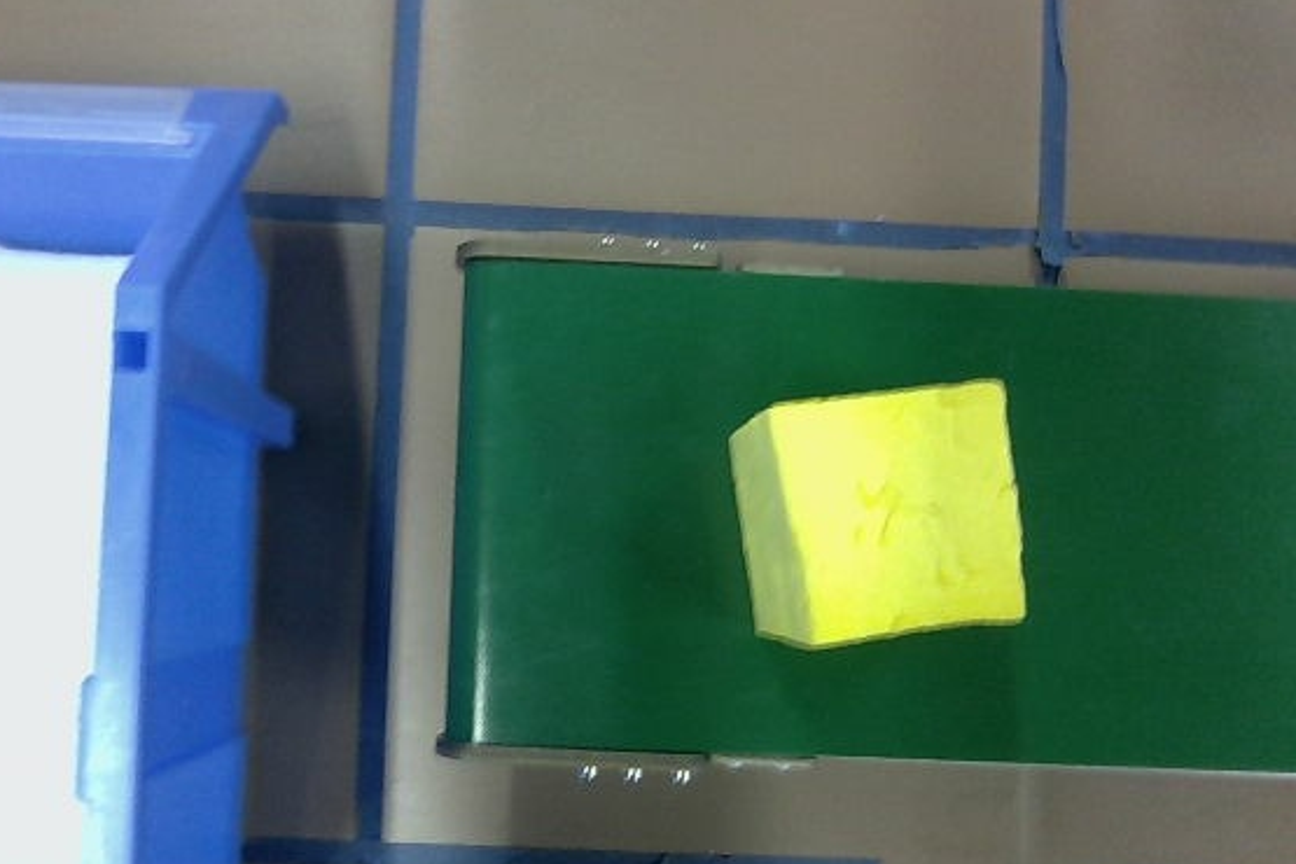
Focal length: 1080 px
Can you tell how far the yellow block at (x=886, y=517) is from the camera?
28 centimeters
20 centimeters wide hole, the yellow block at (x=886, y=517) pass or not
Yes
